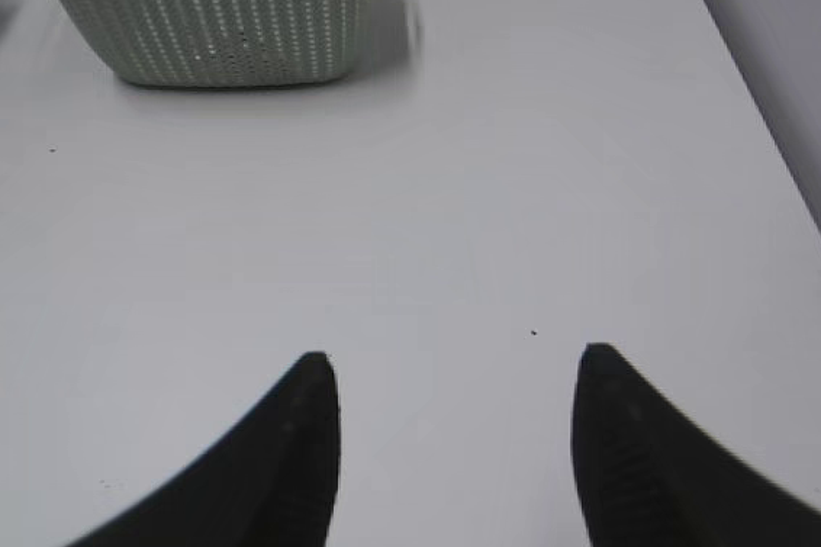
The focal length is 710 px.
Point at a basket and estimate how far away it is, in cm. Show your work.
Pixel: (211, 22)
Edge pixels: (65, 10), (364, 10)
Size in the image = 364 − 65 = 299 px
Physical size ≈ 18.5 cm
Distance = focal length × physical size ÷ size in the image = 710 × 18.5 ÷ 299 = 43.9 cm
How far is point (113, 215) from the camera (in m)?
0.434
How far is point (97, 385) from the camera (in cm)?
36.6
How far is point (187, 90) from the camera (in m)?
0.505
